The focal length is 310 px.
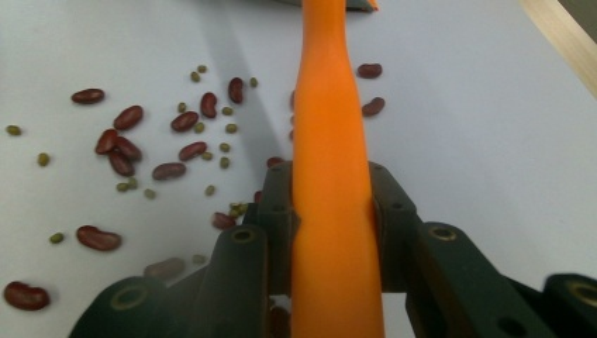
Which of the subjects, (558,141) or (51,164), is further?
(558,141)

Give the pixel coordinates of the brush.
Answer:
[331, 175]

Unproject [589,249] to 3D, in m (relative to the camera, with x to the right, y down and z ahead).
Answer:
(0.165, 0.046, 0.172)

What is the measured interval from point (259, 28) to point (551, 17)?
0.978ft

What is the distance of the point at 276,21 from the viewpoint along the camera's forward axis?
0.664 ft

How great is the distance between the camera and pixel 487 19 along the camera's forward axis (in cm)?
24.9

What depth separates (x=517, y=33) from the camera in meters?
0.248

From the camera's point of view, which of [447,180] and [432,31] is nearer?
[447,180]

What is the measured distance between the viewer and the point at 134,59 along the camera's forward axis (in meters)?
0.169

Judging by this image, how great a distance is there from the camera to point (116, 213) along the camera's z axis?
0.133 m

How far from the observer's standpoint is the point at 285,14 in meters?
0.207

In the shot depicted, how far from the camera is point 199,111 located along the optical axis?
0.163m

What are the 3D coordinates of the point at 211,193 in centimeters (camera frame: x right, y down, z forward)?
(-4.0, 1.2, 14.4)

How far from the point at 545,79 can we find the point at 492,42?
0.048m

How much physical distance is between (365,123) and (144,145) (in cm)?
12.0

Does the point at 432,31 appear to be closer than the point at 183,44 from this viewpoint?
No

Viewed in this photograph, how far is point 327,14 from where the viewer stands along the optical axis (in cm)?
8.1

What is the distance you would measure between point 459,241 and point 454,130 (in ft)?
0.473
